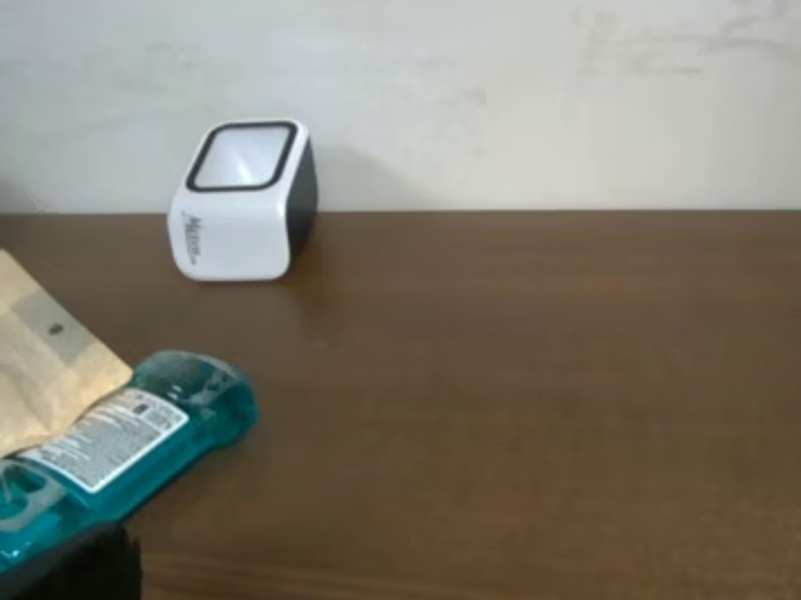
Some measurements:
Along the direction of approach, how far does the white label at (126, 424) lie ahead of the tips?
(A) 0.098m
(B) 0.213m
(B)
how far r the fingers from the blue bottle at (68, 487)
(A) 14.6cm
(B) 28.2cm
(B)
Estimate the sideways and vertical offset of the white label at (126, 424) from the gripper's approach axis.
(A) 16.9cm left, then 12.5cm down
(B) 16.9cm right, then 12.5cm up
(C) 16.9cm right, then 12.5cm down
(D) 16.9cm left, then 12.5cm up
(A)
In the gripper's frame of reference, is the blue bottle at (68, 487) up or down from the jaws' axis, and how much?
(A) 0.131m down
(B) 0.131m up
(A)
